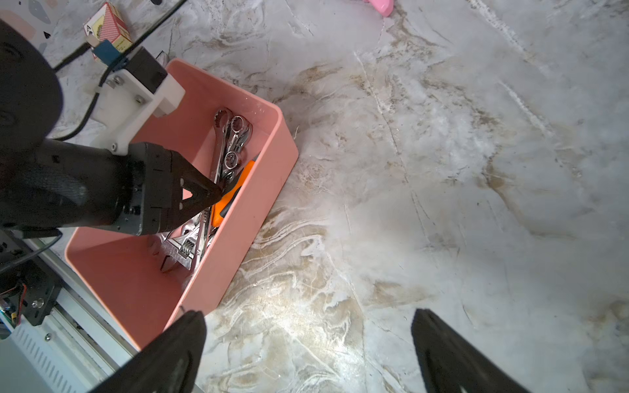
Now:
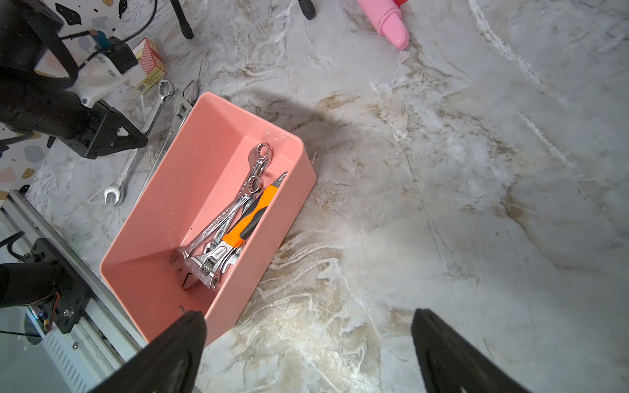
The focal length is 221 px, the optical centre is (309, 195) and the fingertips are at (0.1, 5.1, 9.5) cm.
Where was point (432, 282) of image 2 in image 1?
[415, 254]
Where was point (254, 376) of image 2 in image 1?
[239, 355]
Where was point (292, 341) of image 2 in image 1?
[276, 319]
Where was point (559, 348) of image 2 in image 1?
[531, 310]
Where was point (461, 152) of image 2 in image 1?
[444, 123]
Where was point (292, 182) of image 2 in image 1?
[271, 155]
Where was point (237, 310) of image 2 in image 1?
[219, 292]
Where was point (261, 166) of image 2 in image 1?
[238, 140]
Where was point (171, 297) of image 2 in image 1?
[149, 281]
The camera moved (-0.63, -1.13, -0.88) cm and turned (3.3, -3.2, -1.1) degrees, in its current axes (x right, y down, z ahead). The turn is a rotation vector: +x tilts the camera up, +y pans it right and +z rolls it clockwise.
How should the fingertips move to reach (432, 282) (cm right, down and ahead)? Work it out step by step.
In image 1: (415, 254)
Lens distortion: small, but non-square pixels can throw off triangulation
Estimated depth ~ 22.1 cm
Right of the camera ~ 12.3 cm
Down from the camera ~ 8.1 cm
From the fingertips = (right, down, depth) - fingertips = (12.3, 8.1, 22.1) - (0.1, 5.1, 9.5) = (12.2, 3.0, 12.6) cm
Between the fingers? no
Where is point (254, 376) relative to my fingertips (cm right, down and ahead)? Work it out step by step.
In image 1: (239, 355)
Lens distortion: small
Without the rotation = (239, 355) rotated by (-3.3, 3.2, 1.1) degrees = (246, 371)
Shift in x = 246 - 254 = -8 px, too small to triangulate
Estimated depth ~ 25.6 cm
Right of the camera ~ -6.5 cm
Down from the camera ~ 19.6 cm
From the fingertips = (right, down, depth) - fingertips = (-6.5, 19.6, 25.6) - (0.1, 5.1, 9.5) = (-6.6, 14.5, 16.1) cm
Between the fingers? no
